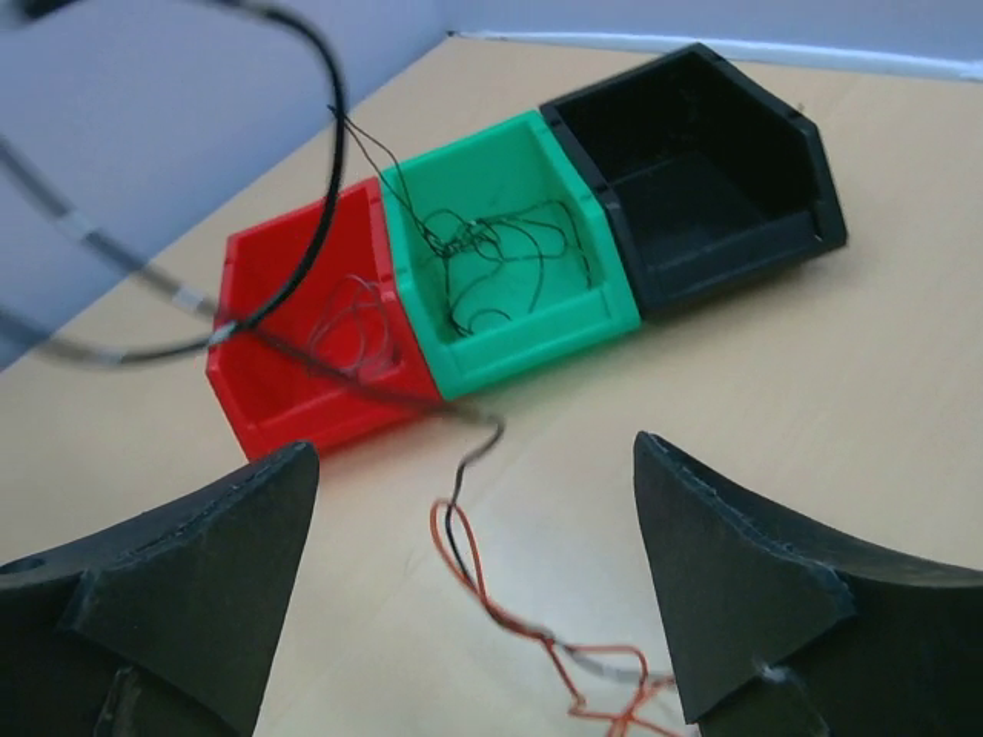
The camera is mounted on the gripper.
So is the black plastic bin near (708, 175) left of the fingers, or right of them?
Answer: Right.
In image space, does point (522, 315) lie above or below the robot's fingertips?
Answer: Above.
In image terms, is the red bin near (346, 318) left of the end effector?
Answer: Yes.
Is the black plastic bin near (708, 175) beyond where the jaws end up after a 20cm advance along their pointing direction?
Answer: Yes.
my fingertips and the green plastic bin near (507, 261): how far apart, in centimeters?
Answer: Approx. 31.1cm.
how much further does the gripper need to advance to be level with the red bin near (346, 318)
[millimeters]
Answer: Approx. 245mm.
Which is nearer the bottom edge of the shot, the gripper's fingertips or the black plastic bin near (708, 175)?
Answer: The gripper's fingertips.
